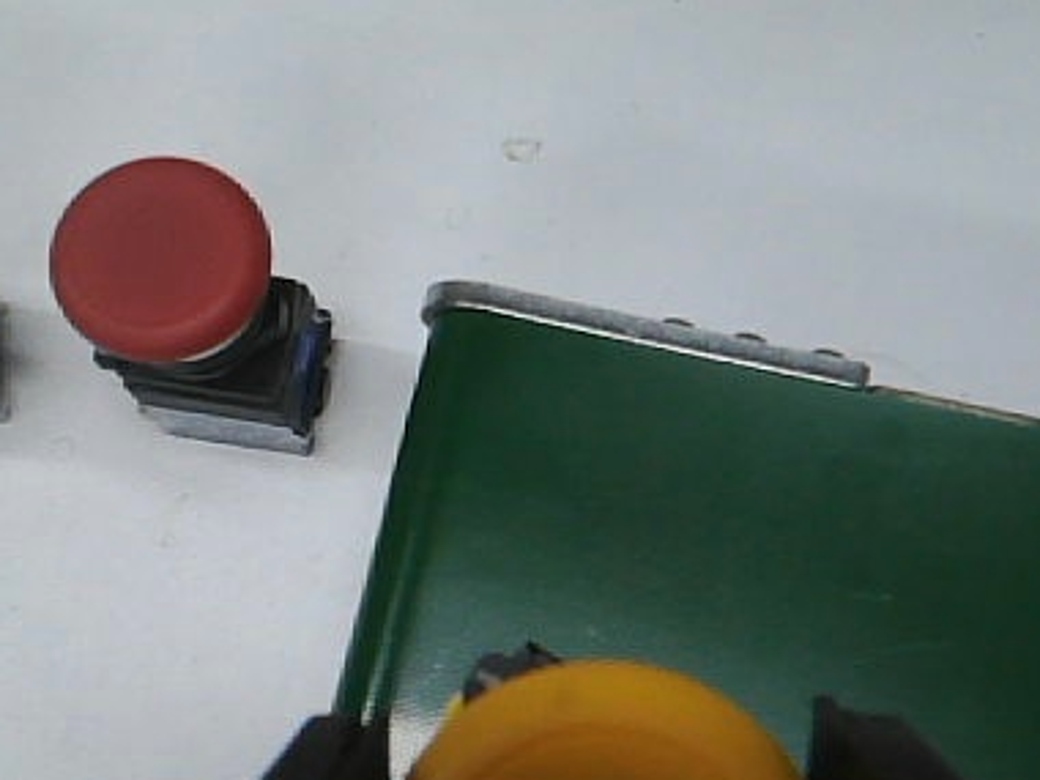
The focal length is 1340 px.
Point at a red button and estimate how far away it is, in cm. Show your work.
Location: (162, 242)
Edge pixels: (50, 260), (269, 260)
Apparent size = 269 - 50 = 219 px
Actual size ~ 3.7 cm
Distance from the camera = focal length * actual size / apparent size = 1340 * 3.7 / 219 = 22.6 cm
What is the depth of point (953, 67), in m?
0.331
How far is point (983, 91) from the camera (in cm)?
33.0
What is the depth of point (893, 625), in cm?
22.8
